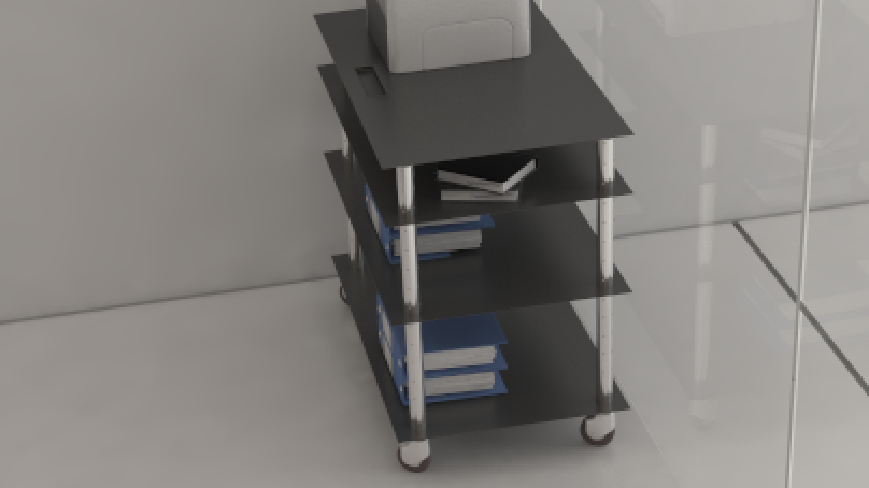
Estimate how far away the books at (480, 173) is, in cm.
435.5
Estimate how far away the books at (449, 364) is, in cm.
478.8
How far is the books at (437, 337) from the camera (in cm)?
475.2
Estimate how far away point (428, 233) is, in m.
4.72
